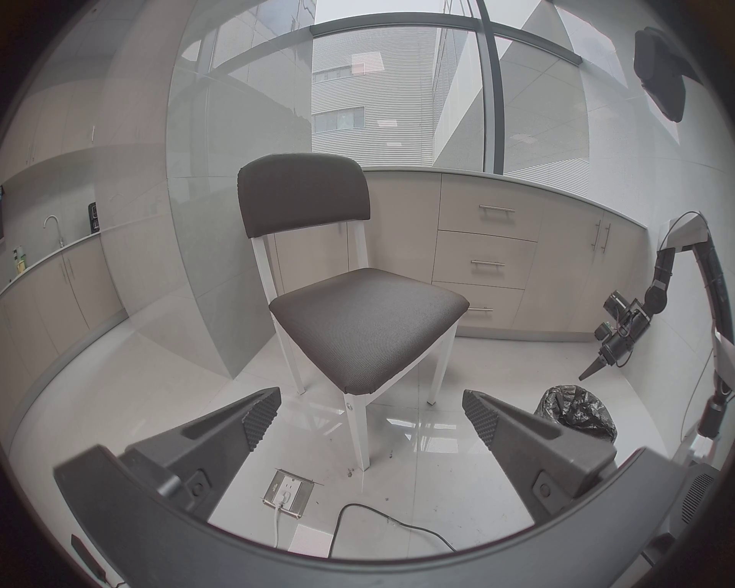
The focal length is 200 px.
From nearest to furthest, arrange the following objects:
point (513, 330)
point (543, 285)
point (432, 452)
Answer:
1. point (432, 452)
2. point (543, 285)
3. point (513, 330)

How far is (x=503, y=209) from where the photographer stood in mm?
628

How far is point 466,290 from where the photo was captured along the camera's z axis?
836 mm

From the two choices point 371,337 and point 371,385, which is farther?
point 371,337

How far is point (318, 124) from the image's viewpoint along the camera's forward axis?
110.7 cm

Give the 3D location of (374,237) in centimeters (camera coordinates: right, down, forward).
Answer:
(2.8, -23.6, 81.8)

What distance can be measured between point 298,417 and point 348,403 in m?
0.47

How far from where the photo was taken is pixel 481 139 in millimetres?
912

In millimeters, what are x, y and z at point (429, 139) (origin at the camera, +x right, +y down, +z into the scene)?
(395, -985, 1032)

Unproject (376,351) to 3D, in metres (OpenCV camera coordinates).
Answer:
(0.013, 0.090, 0.299)

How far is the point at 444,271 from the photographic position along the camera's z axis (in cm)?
82.0

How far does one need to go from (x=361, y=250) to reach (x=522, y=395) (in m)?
0.88

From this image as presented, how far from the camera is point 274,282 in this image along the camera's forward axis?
1013mm

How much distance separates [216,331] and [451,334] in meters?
0.83

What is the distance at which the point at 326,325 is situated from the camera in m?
0.36

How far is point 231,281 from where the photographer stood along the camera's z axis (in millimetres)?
709

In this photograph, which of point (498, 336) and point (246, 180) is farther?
point (498, 336)

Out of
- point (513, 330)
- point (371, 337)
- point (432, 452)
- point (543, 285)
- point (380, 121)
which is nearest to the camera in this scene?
point (371, 337)

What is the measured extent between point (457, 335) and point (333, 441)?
0.81m

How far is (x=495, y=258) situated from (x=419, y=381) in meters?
0.61

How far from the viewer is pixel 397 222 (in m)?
0.77

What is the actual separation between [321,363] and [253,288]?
735mm

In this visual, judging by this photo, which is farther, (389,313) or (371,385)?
(389,313)
